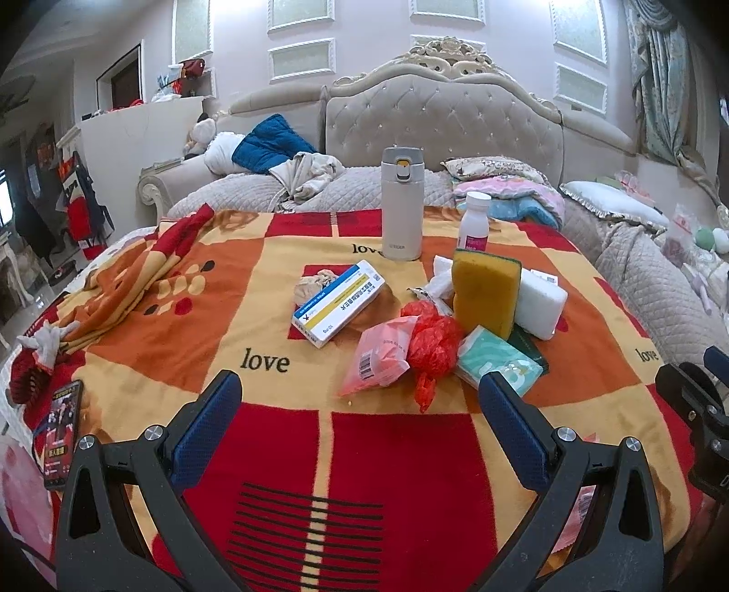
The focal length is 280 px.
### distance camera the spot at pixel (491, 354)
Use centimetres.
23.8 cm

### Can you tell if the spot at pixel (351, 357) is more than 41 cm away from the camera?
nope

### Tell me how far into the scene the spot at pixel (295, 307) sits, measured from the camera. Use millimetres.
343 mm

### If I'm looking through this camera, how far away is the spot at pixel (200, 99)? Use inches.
56.4 in

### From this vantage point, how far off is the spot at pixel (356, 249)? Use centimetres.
44.4 cm

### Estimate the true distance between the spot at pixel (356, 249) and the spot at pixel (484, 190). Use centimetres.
78.1 cm

